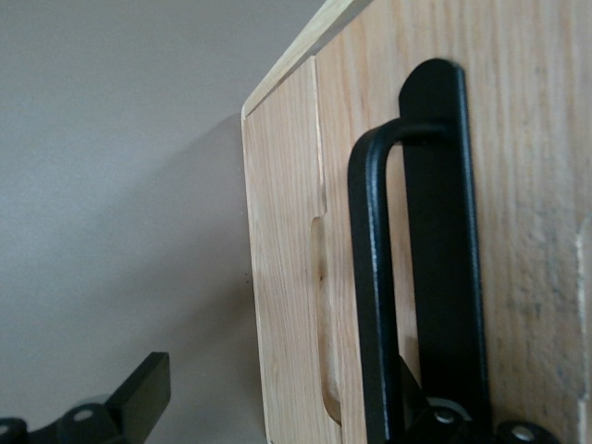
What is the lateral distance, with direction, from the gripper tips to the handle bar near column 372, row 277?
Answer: Approximately 0.032m right.
